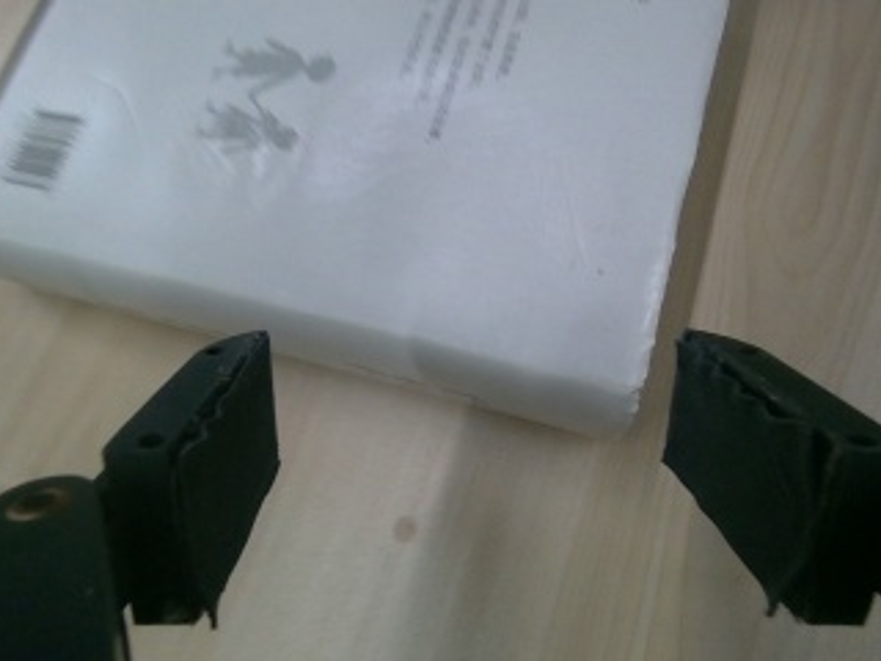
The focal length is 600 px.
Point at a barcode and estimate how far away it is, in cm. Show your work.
Location: (37, 158)
Endpoints: (24, 186), (60, 114)
Size in pixels = √((60 − 24)² + (186 − 114)²) = 80 px
Physical size ≈ 2.4 cm
Distance from the camera = focal length × physical size / size in pixels = 600 × 2.4 / 80 = 18.0 cm
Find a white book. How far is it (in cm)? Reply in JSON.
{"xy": [375, 177], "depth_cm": 15.4}
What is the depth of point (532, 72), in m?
0.154
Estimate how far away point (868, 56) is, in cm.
18.4
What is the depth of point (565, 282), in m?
0.138
